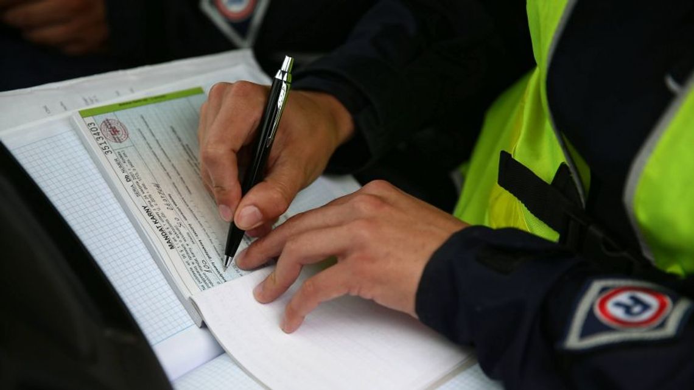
<question>I'm wondering whether the black velcro strap @ (x=566, y=215) is less wide than 6 centimetres.</question>
<answer>yes</answer>
<question>I'm wondering whether the black ballpoint pen @ (x=262, y=146) is less wide than 3 centimetres.</question>
<answer>yes</answer>
<question>Before I go further, how long is the black ballpoint pen @ (x=262, y=146)? A rough figure will do. Spell it out.</question>
<answer>thirteen centimetres</answer>
<question>What is the maximum extent of the pen clip @ (x=278, y=113)? A rough figure will do. Spell it out.</question>
<answer>four centimetres</answer>
